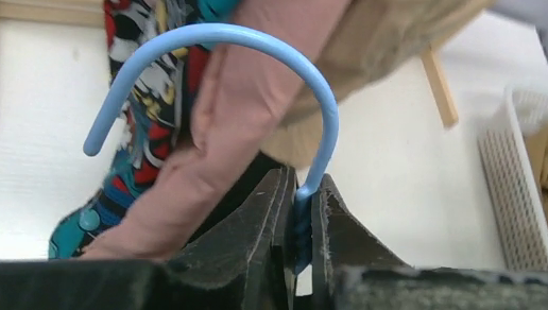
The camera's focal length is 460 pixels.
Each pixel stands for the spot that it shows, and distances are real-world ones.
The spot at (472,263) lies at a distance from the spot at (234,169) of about 0.481 metres.
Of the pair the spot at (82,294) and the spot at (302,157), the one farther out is the spot at (302,157).
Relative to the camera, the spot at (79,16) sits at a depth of 0.520 metres.
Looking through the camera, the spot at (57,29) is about 0.519 metres away.
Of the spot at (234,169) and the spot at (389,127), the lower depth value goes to the spot at (234,169).
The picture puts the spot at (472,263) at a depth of 0.610 metres.
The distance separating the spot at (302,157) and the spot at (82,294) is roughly 0.533 metres.
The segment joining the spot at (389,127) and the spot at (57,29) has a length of 0.432 metres.
